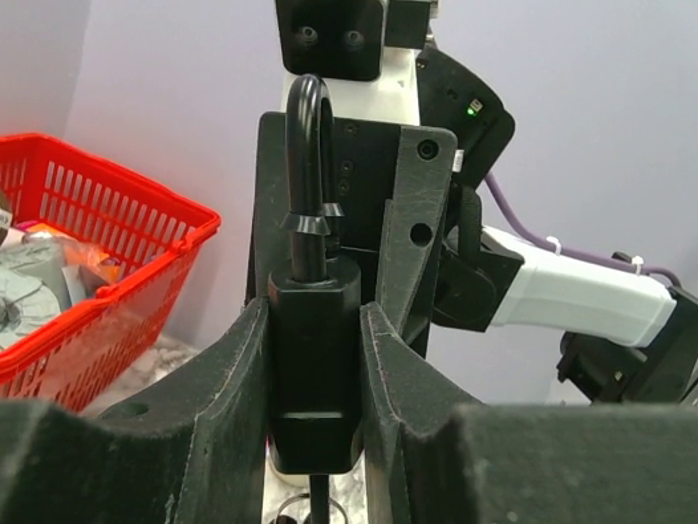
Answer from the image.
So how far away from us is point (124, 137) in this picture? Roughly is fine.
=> Close to 807 millimetres.
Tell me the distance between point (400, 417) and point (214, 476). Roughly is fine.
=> Somewhere around 31 millimetres.
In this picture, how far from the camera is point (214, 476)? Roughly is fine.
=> Looks like 79 millimetres.
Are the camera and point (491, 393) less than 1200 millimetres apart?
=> yep
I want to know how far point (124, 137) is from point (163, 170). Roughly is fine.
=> Roughly 81 millimetres.
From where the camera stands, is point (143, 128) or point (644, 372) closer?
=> Point (644, 372) is in front.
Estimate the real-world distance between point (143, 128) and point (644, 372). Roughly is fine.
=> I'd say 736 millimetres.
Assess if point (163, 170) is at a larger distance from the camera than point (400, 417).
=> yep
